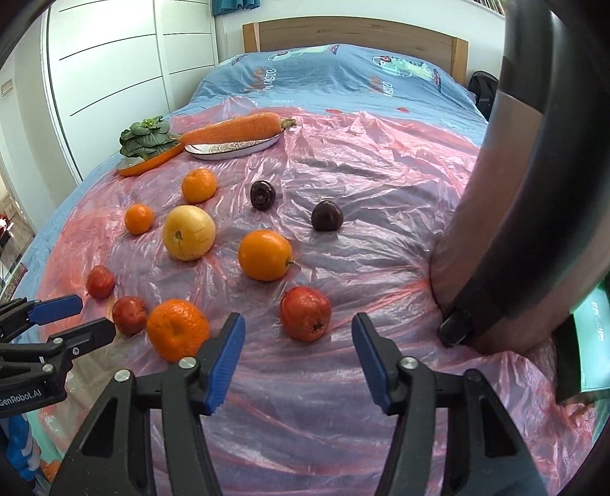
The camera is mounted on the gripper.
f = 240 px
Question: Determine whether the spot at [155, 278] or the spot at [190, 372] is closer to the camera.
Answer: The spot at [190, 372]

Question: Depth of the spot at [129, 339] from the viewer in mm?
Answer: 144mm

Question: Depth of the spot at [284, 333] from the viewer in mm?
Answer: 149mm

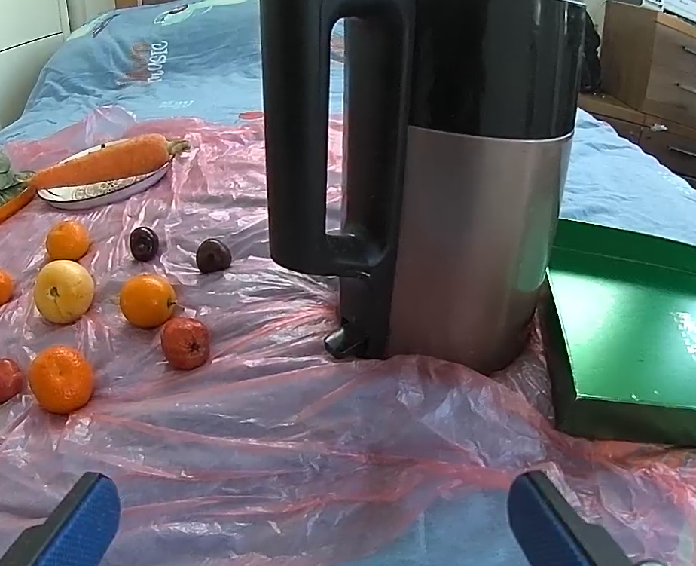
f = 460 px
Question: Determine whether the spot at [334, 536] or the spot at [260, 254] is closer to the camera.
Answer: The spot at [334, 536]

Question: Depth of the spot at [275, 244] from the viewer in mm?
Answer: 213mm

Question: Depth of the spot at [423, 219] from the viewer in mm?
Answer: 233mm

